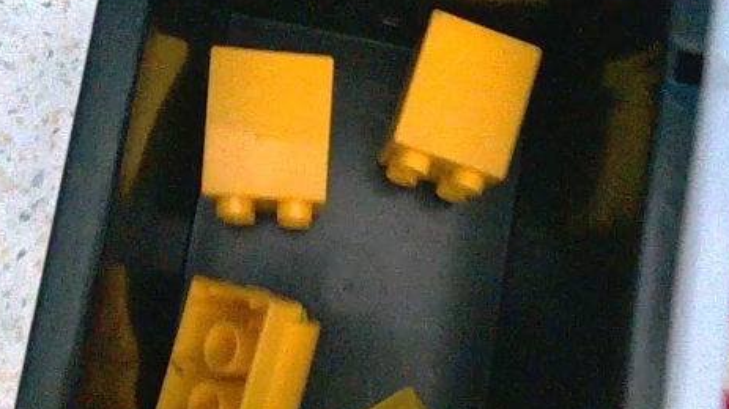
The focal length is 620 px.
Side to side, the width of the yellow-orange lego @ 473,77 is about thirty-one millimetres.
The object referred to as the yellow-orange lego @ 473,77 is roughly forty-six millimetres long.
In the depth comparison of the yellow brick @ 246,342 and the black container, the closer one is the yellow brick.
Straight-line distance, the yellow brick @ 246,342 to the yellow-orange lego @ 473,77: ninety-two millimetres.
